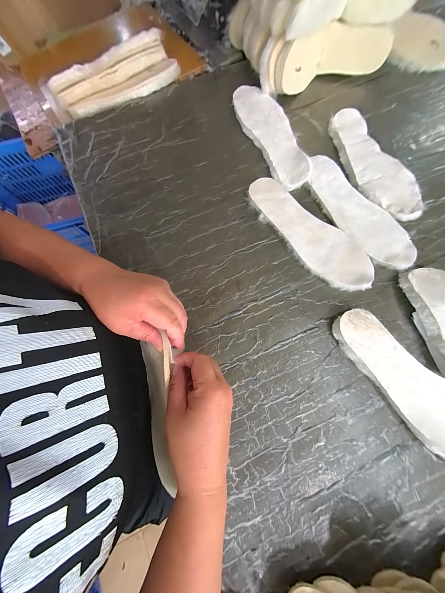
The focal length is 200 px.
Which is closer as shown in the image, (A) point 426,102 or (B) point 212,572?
(B) point 212,572

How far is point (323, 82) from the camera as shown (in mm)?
465

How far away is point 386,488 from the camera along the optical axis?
0.914 ft

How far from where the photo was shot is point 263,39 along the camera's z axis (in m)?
0.40

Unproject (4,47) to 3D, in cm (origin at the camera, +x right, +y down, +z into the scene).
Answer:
(-77.3, -88.2, 70.2)

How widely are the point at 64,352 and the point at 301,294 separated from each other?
336 mm

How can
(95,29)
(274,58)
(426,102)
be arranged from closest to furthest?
(274,58), (426,102), (95,29)

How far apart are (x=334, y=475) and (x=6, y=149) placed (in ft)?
4.35

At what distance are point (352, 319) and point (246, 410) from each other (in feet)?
0.73

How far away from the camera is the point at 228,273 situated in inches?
14.35

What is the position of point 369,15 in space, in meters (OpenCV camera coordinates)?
(0.287, -0.549, 0.387)

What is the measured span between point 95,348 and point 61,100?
1.941ft

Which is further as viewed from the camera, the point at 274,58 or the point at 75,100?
the point at 75,100

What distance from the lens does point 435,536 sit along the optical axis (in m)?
0.26

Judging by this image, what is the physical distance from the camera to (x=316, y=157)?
404mm

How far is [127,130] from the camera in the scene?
443mm

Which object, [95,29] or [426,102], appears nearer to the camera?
[426,102]

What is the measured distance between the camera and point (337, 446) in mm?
293

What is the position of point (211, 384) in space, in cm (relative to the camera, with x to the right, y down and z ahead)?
(-1.1, 8.9, 20.1)

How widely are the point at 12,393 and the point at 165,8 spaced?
98.1 centimetres

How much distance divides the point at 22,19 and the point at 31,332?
1.12 metres

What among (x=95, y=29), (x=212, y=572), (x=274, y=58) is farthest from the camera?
(x=95, y=29)

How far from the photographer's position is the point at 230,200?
40.2 cm
